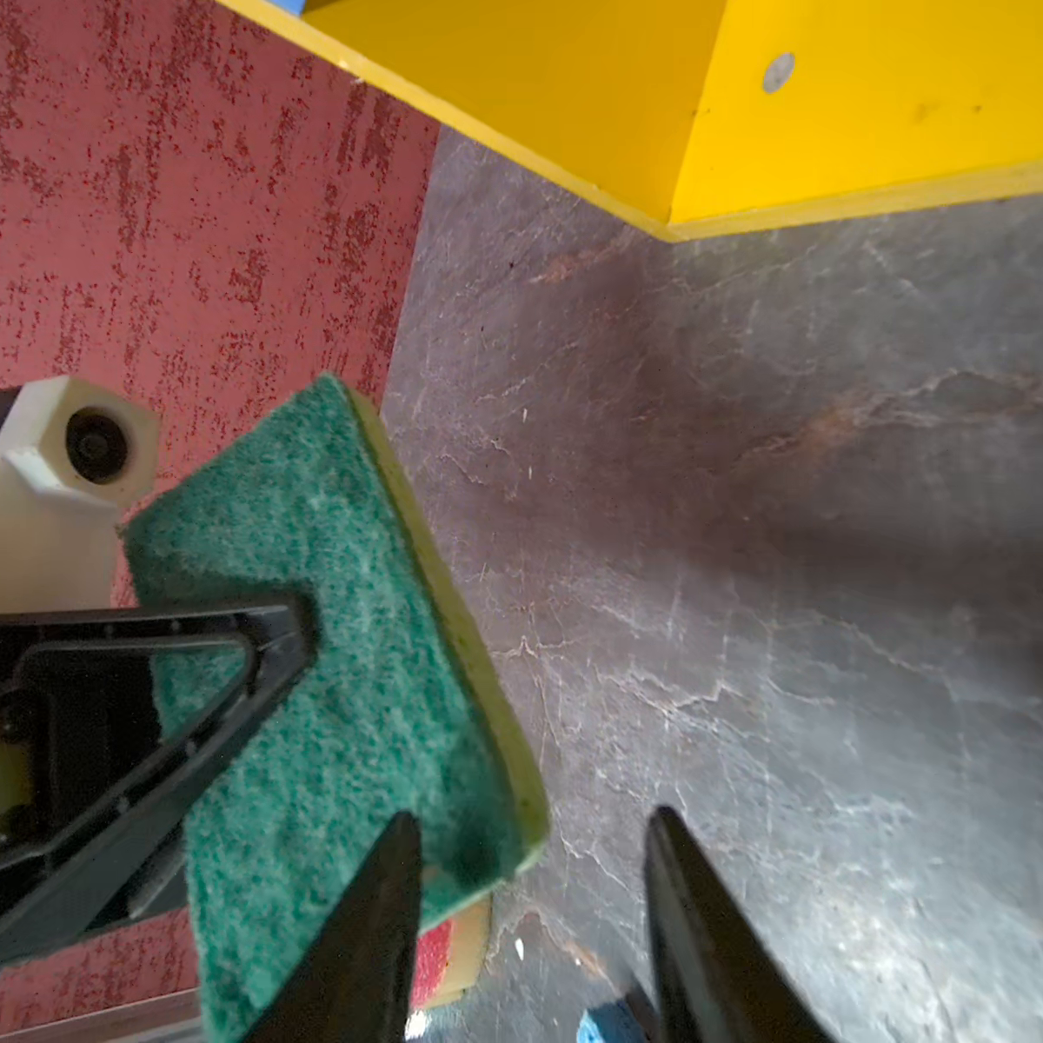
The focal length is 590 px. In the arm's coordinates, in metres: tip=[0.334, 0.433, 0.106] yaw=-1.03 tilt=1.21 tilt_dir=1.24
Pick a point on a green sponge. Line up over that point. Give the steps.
Green sponge: at (392, 729)
Where the gripper would land: (546, 836)
Gap right in the image ~ -0.024 m
Gap up in the image ~ 0.016 m
Image right, in the arm's axes = (cos(yaw), sin(yaw)) = (cos(-1.03), sin(-1.03)) = (0.515, -0.857)
Image up, in the arm's axes = (-sin(yaw), cos(yaw)) = (0.857, 0.515)
Move = gap right * image right + gap up * image up = -0.024 * (0.515, -0.857) + 0.016 * (0.857, 0.515) = (0.001, 0.029) m
Goal = tip + move = (0.334, 0.433) + (0.001, 0.029) = (0.335, 0.462) m
Length of the move = sqrt(0.001**2 + 0.029**2) = 0.029 m
Lined up already (within 0.02 m)? 0.029 >= 0.02, so no
